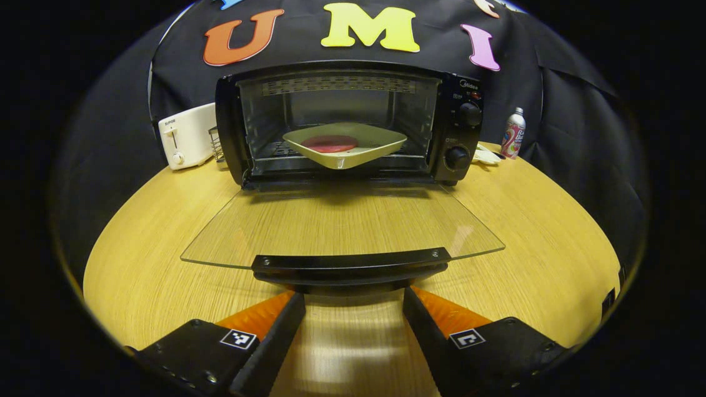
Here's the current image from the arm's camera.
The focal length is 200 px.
the oven at (347, 123) camera distance (centimeters): 31
the surface at (335, 329) compared to the surface at (432, 155), nearer: surface at (335, 329)
viewer distance to the surface at (338, 270) (centimeters): 11
camera range to the surface at (382, 176) (centimeters): 24
farthest of the surface at (511, 113) and the surface at (298, 316): surface at (511, 113)
